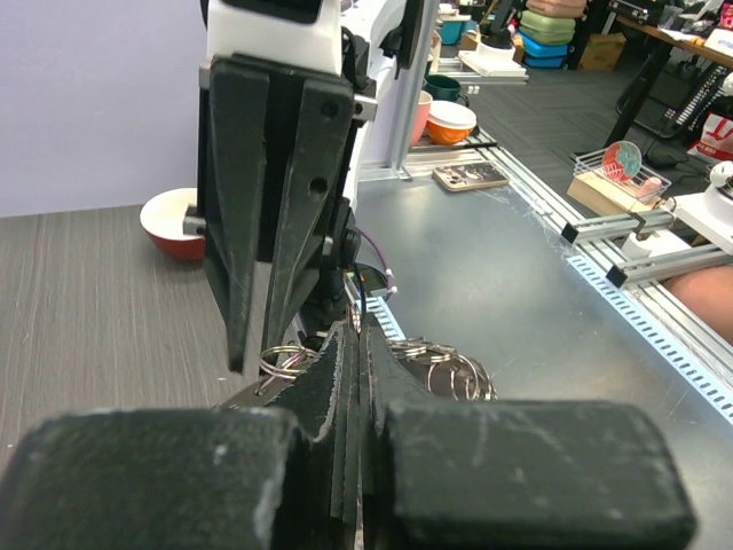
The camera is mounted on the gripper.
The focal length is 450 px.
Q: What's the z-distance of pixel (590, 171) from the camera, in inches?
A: approx. 101.3in
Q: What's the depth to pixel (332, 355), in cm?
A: approx. 11.0cm
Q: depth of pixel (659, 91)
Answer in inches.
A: approx. 131.1in
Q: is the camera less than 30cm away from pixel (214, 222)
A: yes
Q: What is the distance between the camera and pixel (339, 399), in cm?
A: approx. 8.4cm
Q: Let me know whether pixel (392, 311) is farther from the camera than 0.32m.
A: yes
